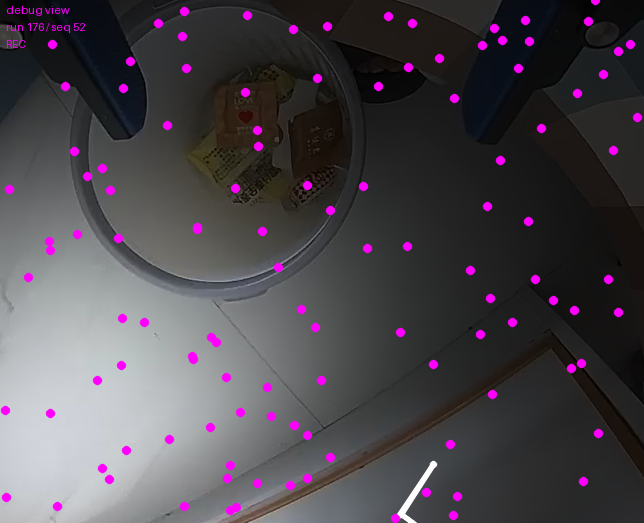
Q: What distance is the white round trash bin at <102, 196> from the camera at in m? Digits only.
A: 0.318
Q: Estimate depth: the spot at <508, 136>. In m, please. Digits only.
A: 0.483
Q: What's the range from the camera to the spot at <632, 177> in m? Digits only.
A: 0.207
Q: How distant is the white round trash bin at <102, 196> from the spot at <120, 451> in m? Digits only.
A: 0.472
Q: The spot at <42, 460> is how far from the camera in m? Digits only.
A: 0.660
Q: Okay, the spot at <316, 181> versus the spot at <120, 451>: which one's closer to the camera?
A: spot at <316, 181>
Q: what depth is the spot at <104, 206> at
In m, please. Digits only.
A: 0.316
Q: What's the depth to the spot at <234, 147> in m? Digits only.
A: 0.471
